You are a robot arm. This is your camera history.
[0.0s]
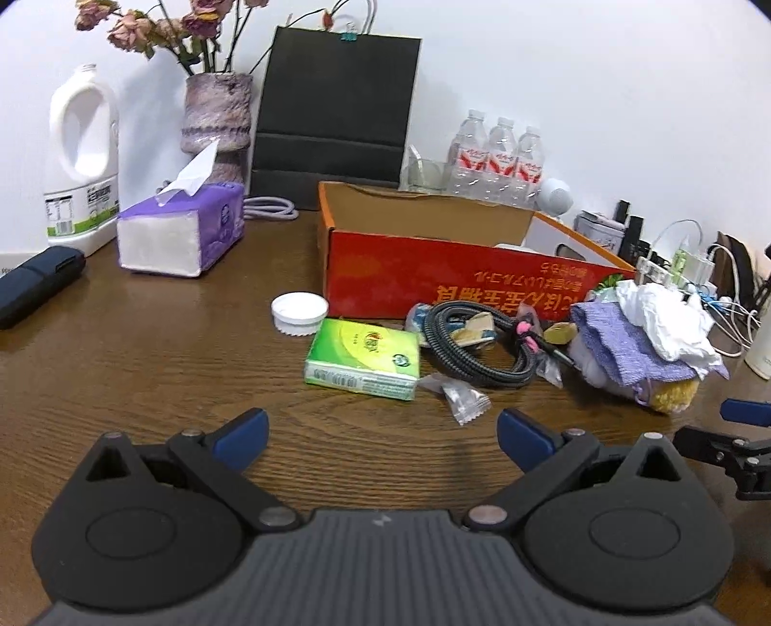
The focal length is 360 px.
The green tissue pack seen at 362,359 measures 66mm across.
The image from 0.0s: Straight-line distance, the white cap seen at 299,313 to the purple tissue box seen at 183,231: 147mm.
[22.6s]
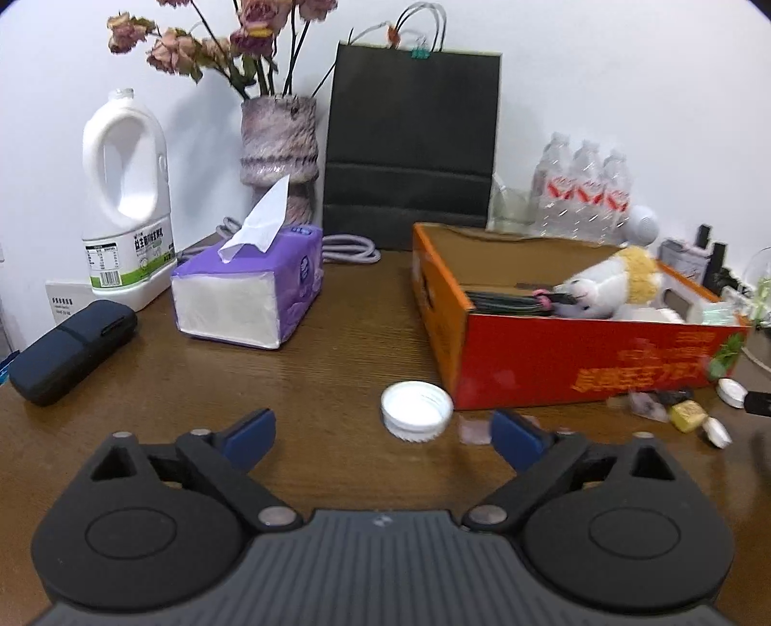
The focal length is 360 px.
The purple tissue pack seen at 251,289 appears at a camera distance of 254mm.
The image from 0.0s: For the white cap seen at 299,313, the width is 41mm.
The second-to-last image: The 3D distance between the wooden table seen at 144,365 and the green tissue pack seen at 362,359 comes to 147mm.
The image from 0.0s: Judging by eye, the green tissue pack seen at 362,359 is 210mm from the camera.
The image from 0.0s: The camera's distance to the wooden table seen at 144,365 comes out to 200mm.
